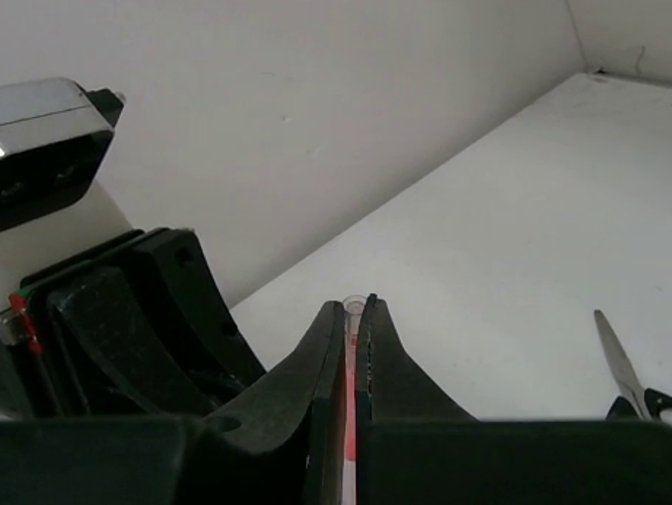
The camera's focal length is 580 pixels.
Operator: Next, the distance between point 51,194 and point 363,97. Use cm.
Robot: Straight line: 63 cm.
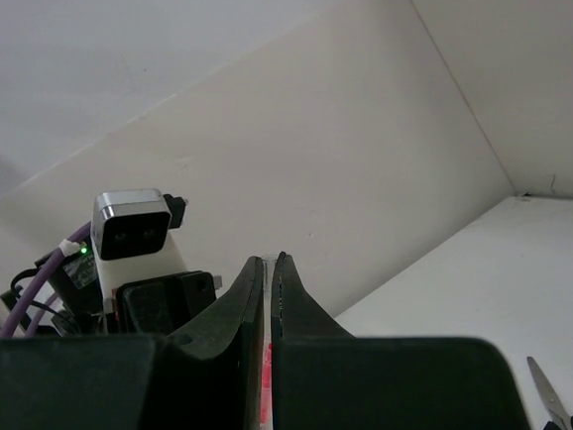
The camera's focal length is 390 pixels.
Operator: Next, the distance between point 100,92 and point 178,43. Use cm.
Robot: Straight line: 18 cm.
